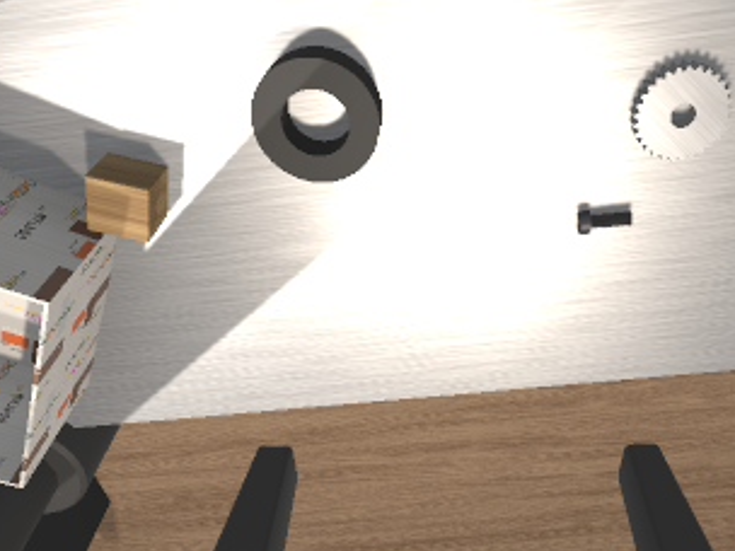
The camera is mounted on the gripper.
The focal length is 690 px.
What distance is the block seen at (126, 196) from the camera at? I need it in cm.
35.0 centimetres.
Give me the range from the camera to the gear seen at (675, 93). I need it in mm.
313 millimetres.
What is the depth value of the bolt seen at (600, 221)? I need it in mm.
353 millimetres.
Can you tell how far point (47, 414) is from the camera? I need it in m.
0.384 metres.
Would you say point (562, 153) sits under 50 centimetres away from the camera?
Yes.
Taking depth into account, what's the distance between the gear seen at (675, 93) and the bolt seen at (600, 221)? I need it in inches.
2.9 inches.
